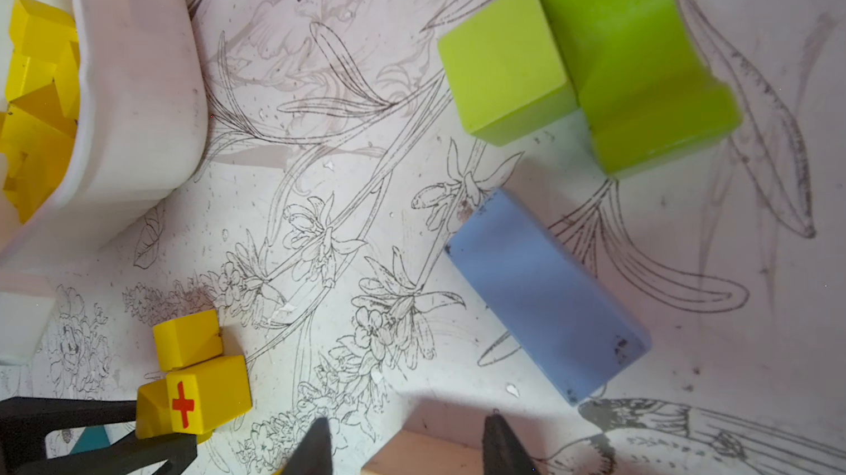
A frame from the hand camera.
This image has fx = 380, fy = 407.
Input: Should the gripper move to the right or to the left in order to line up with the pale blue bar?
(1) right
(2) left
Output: (1) right
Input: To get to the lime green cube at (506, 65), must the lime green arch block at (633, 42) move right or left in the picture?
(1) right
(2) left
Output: (2) left
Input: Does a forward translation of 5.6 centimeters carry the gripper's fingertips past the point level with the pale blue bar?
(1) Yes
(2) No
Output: (1) Yes
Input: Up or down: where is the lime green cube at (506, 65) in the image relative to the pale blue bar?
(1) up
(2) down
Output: (1) up
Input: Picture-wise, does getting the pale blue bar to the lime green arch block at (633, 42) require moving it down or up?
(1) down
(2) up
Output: (2) up
